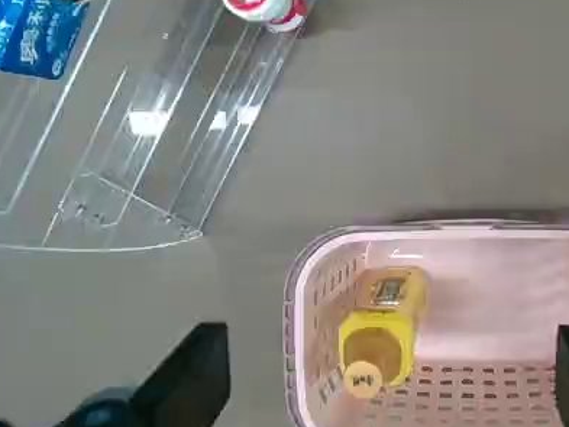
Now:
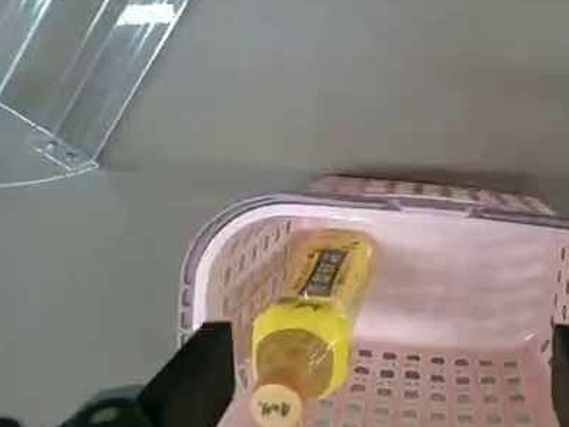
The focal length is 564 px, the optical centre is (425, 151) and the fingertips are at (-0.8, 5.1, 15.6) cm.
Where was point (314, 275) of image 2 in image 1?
[381, 293]
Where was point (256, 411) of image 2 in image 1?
[349, 383]
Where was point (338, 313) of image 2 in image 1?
[402, 318]
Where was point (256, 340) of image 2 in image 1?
[342, 338]
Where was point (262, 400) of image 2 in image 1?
[353, 373]
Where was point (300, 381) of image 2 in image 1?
[379, 362]
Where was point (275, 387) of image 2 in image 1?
[361, 363]
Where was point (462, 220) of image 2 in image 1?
[489, 232]
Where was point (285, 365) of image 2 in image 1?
[367, 351]
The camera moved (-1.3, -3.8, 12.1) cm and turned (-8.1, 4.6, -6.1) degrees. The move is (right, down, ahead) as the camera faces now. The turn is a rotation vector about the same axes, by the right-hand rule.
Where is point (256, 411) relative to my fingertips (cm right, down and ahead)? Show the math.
In image 1: (349, 383)
Lens distortion: small
With the camera's turn undone = (349, 383) rotated by (8.1, -4.6, 6.1) degrees = (287, 286)
Disparity in y = 286 - 411 = -125 px
Pixels from centre = 286 - 151 = 135 px
Depth = (focal length * move down - pixels from centre * move ahead) / disparity = (564 * (-3.8) - 135 * 12.1) / (-125) = (-2143.2 - 1633.5) / (-125) = -3776.7 / (-125) = 30.2 cm
Right of the camera ~ -9.1 cm
Down from the camera ~ 14.1 cm
From the fingertips = (right, down, depth) - fingertips = (-9.1, 14.1, 30.2) - (-0.8, 5.1, 15.6) = (-8.3, 9.0, 14.6) cm
If I closed now, would that point be between the fingertips? no
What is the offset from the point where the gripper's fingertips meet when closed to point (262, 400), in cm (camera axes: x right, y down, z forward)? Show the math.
In image 1: (353, 373)
Lens distortion: small
With the camera's turn undone = (353, 373) rotated by (8.1, -4.6, 6.1) degrees = (292, 277)
Disparity in y = 277 - 400 = -123 px
Pixels from centre = 277 - 151 = 126 px
Depth = (focal length * move down - pixels from centre * move ahead) / disparity = (564 * (-3.8) - 126 * 12.1) / (-123) = (-2143.2 - 1524.6) / (-123) = -3667.8 / (-123) = 29.8 cm
Right of the camera ~ -8.7 cm
Down from the camera ~ 13.3 cm
From the fingertips = (right, down, depth) - fingertips = (-8.7, 13.3, 29.8) - (-0.8, 5.1, 15.6) = (-7.9, 8.2, 14.2) cm
If I closed now, would that point be between the fingertips? no
